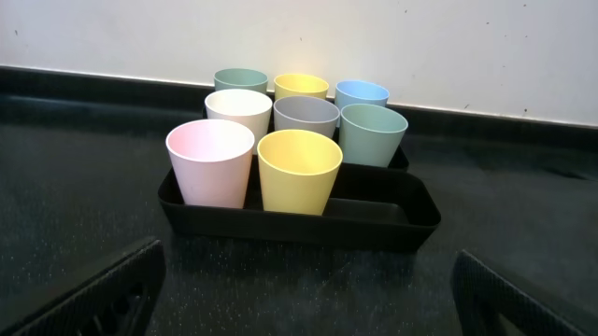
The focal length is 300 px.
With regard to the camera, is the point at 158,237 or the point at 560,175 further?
the point at 560,175

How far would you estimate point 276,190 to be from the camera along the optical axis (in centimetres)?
26.6

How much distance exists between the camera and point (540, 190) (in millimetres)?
437

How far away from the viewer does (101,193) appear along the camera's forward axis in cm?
33.0

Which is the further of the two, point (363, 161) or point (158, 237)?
point (363, 161)

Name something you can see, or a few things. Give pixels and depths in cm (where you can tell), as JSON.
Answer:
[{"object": "yellow cup", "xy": [298, 170]}, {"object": "tray", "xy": [392, 224], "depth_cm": 27.6}]

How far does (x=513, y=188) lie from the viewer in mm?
435

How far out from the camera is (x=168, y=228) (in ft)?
0.99

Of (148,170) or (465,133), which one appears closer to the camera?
(148,170)

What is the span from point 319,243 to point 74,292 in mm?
247

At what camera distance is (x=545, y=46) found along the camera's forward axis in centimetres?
44.9

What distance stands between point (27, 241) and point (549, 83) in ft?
2.34

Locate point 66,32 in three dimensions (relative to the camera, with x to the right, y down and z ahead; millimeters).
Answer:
(-351, -211, 463)

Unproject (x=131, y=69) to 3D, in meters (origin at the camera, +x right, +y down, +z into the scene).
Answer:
(-0.266, -0.163, 0.493)

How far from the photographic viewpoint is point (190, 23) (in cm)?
45.4

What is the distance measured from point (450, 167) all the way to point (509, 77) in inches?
6.99

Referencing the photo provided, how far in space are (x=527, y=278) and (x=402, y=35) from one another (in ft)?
1.16

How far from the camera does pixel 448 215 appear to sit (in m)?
0.37
